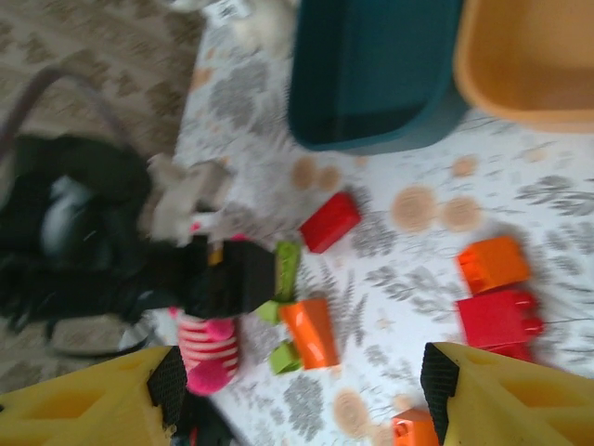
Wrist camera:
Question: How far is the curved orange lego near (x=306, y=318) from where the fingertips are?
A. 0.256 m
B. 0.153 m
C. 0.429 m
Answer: A

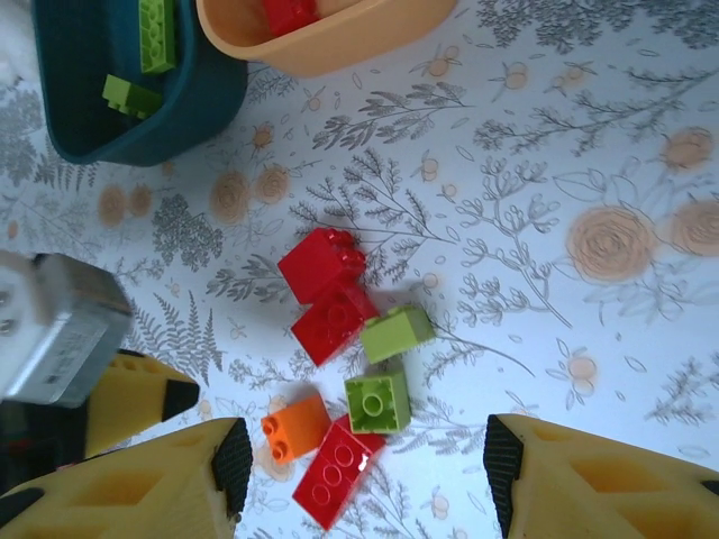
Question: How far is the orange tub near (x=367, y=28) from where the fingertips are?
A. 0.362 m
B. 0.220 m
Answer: B

